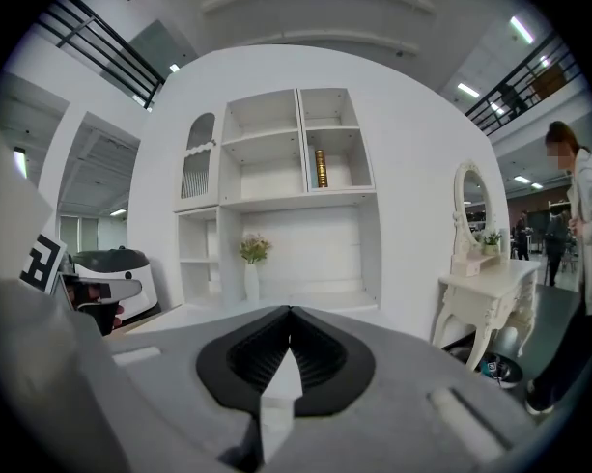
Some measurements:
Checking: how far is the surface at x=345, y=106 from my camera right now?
64.4 centimeters.

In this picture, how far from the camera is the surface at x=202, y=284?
77.9 centimeters.

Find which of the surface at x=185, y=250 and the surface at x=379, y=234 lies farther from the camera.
The surface at x=185, y=250.

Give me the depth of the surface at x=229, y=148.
64.2 centimeters.

